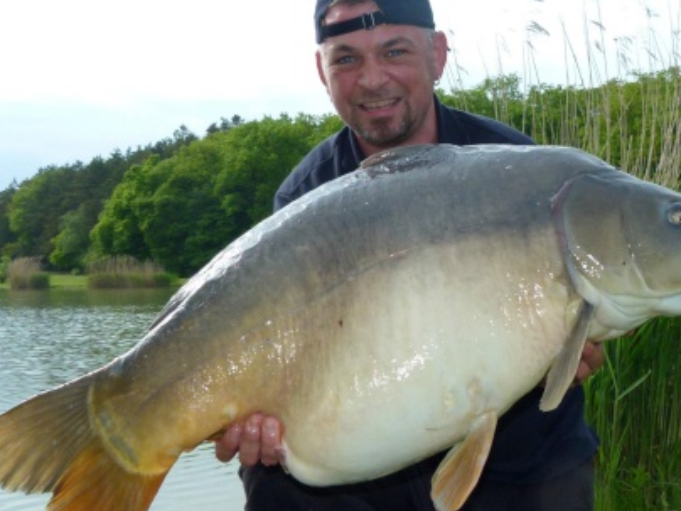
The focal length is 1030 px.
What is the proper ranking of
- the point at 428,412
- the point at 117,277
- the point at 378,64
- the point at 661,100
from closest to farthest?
the point at 428,412 → the point at 378,64 → the point at 661,100 → the point at 117,277

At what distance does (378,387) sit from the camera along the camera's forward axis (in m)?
1.77

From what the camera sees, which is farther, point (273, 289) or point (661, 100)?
point (661, 100)

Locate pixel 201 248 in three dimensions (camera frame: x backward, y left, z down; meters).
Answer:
(-43.40, 5.78, -0.28)

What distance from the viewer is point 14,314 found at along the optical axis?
23.1 meters

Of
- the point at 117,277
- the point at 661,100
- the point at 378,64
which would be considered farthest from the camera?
the point at 117,277

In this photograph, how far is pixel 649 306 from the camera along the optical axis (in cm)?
183

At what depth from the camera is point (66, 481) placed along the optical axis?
1874 millimetres

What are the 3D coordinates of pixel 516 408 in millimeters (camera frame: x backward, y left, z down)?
(-2409, -416, 362)

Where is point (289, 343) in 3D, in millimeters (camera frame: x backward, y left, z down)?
(-1827, 90, 155)

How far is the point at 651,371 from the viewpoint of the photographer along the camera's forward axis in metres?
4.07

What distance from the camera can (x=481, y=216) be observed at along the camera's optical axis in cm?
183

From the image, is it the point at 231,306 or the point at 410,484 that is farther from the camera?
the point at 410,484

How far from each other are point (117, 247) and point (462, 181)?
46931 mm

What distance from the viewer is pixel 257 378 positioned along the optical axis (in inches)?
72.5

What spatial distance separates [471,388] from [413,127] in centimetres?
96

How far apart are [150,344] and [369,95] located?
35.9 inches

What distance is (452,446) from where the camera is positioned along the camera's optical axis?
186 cm

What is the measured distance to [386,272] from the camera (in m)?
1.81

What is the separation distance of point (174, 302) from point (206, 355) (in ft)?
0.52

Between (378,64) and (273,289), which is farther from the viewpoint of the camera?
(378,64)

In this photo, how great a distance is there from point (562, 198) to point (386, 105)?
2.49 feet

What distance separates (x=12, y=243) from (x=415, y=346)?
211 ft
